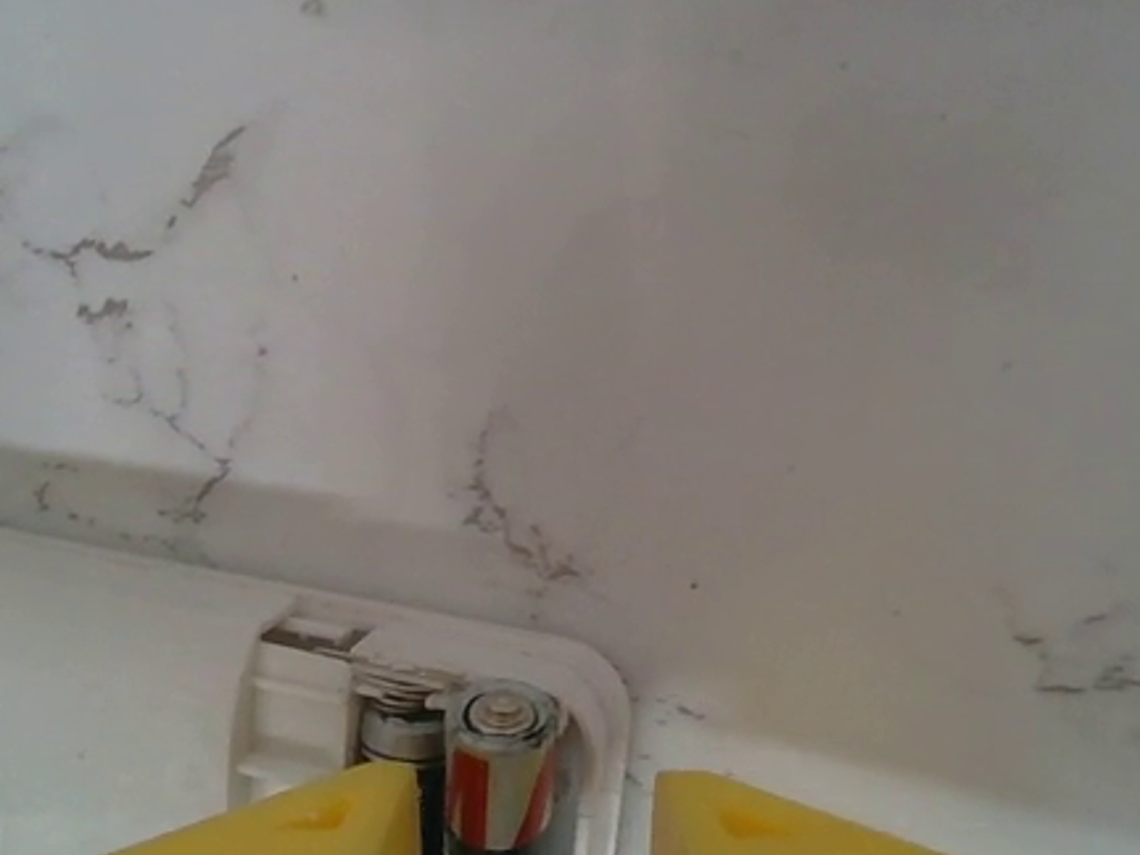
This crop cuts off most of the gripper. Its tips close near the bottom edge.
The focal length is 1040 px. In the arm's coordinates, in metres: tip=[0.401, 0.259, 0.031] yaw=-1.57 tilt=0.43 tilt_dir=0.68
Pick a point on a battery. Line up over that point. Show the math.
Battery: at (500, 835)
Going straight down, the gripper lands at: (536, 818)
Gap right in the picture ≈ -0.002 m
Gap up in the picture ≈ -0.001 m
Picture right, in the arm's axes = (cos(yaw), sin(yaw)) = (cos(-1.57), sin(-1.57)) = (0.001, -1.000)
Picture up, in the arm's axes = (-sin(yaw), cos(yaw)) = (1.000, 0.001)
Move = gap right × picture right + gap up × picture up = -0.002 × (0.001, -1.000) + (-0.001) × (1.000, 0.001) = (-0.001, 0.002) m
Goal = tip + move = (0.401, 0.259) + (-0.001, 0.002) = (0.400, 0.261) m
Length of the move = √((-0.001)² + 0.002²) = 0.002 m
Lined up before moving (within 0.02 m)? 0.002 < 0.02, so yes
